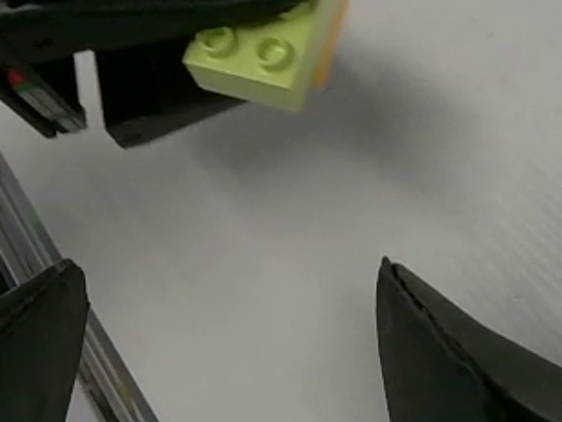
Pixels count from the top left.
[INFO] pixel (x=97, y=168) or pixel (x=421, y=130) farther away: Pixel (x=97, y=168)
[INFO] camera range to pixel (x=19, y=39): 18 cm
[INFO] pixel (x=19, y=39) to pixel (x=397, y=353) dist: 13 cm
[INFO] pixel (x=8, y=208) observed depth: 50 cm
